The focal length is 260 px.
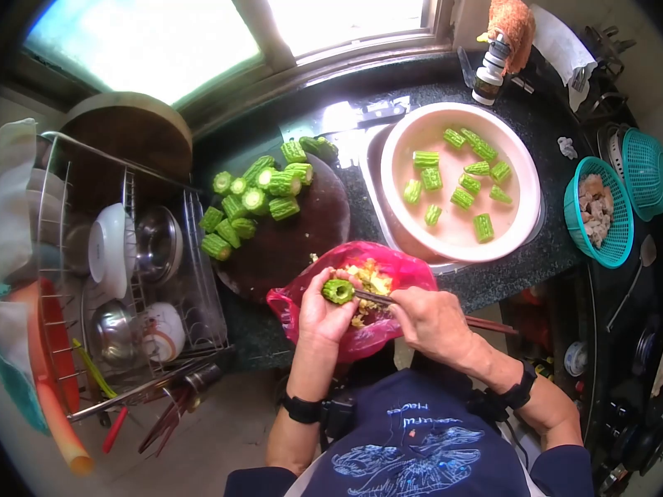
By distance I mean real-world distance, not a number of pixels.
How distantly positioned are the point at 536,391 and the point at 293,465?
13.63 inches

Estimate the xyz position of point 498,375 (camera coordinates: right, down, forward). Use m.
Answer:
(0.197, 0.149, 0.227)

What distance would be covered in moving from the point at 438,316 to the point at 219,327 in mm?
438

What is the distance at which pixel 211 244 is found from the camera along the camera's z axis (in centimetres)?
46.4

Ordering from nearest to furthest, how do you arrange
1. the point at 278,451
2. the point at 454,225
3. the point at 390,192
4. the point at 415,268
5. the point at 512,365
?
the point at 512,365 → the point at 278,451 → the point at 415,268 → the point at 390,192 → the point at 454,225

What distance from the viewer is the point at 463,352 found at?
0.821 ft

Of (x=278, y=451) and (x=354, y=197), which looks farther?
(x=354, y=197)

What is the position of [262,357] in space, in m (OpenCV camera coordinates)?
(-0.150, 0.231, 0.497)

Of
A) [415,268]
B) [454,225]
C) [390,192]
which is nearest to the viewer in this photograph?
[415,268]

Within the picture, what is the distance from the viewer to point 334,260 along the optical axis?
459 mm

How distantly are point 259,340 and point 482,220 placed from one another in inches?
21.84

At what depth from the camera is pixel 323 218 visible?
0.472m

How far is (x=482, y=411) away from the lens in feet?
0.804

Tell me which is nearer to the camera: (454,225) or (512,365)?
(512,365)

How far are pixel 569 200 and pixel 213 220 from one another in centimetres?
75.1

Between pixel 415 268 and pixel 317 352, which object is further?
pixel 415 268

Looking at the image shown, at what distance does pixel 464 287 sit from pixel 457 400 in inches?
9.10

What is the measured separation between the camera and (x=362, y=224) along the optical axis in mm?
492

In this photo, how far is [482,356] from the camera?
0.241 m

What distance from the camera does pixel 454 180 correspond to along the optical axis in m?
0.551

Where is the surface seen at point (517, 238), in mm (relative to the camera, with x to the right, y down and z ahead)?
(389, -27, 434)

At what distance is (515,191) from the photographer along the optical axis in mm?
480

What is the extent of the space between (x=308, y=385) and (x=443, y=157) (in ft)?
1.858
